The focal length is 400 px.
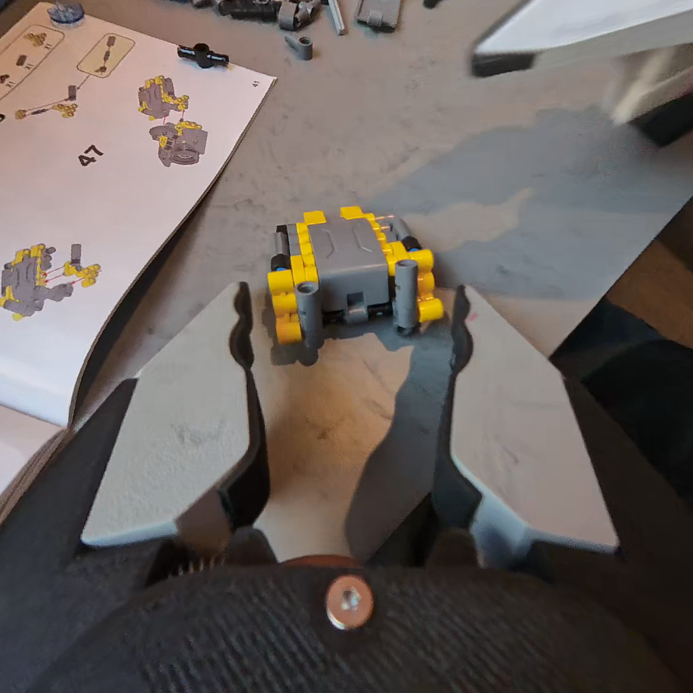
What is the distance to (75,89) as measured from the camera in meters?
0.180

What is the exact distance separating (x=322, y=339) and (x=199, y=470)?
7.5cm

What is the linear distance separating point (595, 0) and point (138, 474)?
13.6 centimetres

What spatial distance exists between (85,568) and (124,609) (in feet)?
0.040

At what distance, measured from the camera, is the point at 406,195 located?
0.590ft

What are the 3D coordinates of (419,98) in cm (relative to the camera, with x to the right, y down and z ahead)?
(3.8, -13.0, 20.0)

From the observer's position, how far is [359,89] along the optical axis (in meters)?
0.198

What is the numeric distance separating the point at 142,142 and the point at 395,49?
14.4 centimetres

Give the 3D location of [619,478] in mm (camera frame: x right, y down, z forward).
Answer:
(47, 22, 69)

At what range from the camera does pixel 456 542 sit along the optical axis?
61 mm

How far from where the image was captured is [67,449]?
7.6 cm

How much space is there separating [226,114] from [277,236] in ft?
0.265

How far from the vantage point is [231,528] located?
7.3 centimetres

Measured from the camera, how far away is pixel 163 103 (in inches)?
7.19

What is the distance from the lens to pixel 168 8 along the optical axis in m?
0.204

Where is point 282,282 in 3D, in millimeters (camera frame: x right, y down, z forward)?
(-22, -22, 135)

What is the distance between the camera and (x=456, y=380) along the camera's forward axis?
92 mm
